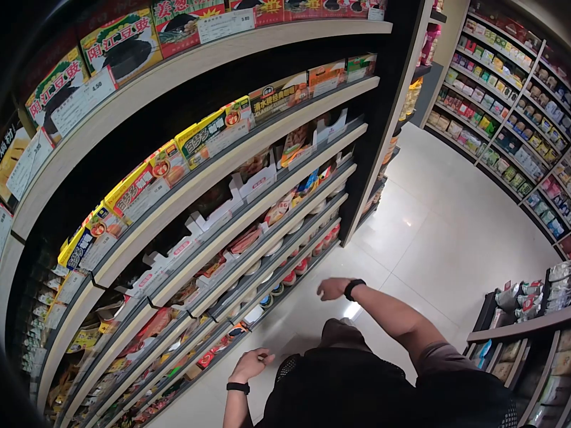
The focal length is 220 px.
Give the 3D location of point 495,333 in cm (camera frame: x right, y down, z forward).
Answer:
(149.4, 87.9, 86.3)

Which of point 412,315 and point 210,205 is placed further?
point 210,205

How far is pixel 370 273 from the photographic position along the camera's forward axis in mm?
1486

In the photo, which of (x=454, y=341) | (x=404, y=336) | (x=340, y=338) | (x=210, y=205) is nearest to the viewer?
(x=404, y=336)

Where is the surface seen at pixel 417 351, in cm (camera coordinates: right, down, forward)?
(22.1, 24.0, 27.6)

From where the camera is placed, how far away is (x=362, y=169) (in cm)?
93.6

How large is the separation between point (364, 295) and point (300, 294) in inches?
40.15

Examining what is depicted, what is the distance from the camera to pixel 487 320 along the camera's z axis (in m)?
1.057

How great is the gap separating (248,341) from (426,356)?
128.0cm

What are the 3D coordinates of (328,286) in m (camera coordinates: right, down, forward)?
(0.124, 0.215, 0.617)

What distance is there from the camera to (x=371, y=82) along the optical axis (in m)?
0.555

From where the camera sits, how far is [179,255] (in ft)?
1.568

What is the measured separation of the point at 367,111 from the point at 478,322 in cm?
187.7

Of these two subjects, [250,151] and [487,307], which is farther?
[487,307]

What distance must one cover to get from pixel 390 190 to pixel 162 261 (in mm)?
2106

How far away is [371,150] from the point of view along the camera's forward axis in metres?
0.821

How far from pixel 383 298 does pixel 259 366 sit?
388mm

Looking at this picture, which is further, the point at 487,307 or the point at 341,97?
the point at 487,307

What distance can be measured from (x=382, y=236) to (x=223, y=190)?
151.4cm

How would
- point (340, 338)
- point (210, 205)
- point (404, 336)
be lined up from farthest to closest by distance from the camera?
point (340, 338), point (210, 205), point (404, 336)

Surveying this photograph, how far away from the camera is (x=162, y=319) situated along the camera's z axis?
526 millimetres

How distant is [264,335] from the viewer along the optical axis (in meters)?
1.334

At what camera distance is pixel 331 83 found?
1.576 ft
